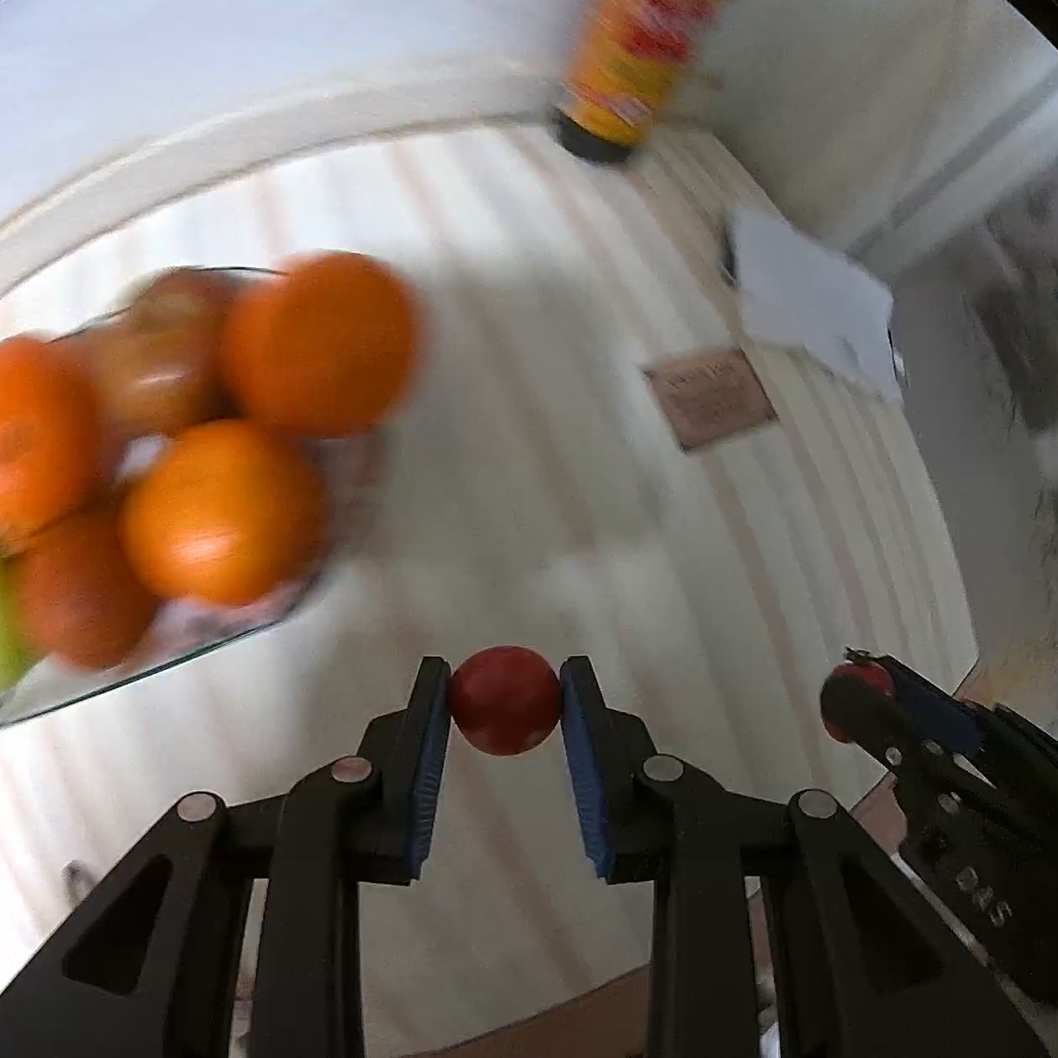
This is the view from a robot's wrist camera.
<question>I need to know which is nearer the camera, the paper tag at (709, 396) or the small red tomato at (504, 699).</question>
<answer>small red tomato</answer>
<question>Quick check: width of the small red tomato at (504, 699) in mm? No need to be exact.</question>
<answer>25</answer>
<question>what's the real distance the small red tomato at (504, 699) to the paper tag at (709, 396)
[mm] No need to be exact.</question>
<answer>212</answer>
